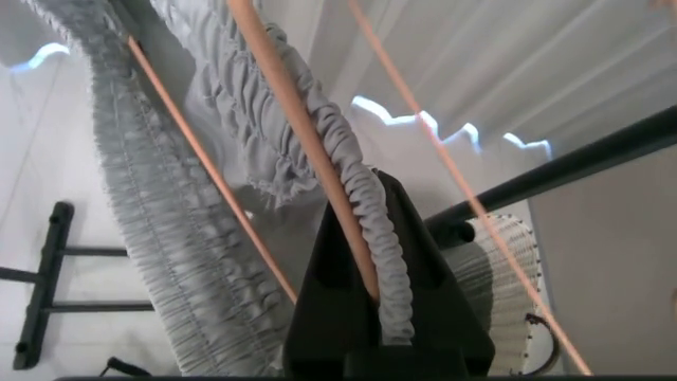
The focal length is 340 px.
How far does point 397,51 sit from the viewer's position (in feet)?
3.166

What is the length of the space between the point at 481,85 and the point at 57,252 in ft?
4.268

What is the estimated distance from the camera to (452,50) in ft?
3.135

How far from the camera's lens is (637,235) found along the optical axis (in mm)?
1033

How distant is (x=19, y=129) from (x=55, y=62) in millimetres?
239

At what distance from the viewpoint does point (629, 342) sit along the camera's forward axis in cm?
102.8

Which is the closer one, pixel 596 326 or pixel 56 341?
pixel 56 341

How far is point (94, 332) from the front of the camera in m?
0.871

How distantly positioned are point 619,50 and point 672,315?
0.750m

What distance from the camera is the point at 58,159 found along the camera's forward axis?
38.33 inches

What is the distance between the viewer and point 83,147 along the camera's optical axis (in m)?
1.006

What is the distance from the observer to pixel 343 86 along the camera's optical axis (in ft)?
3.569

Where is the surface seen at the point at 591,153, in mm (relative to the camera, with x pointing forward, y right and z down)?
(231, 174, -24)

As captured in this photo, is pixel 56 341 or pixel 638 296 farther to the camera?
pixel 638 296

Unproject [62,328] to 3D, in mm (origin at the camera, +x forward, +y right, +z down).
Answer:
(855, -693, 356)

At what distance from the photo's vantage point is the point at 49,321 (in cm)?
85.2

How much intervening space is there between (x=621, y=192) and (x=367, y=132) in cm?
85.2

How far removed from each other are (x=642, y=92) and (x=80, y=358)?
1.803 meters

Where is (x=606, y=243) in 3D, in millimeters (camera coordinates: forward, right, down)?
(1114, 894, 183)

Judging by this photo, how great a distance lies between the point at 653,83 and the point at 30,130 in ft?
6.142
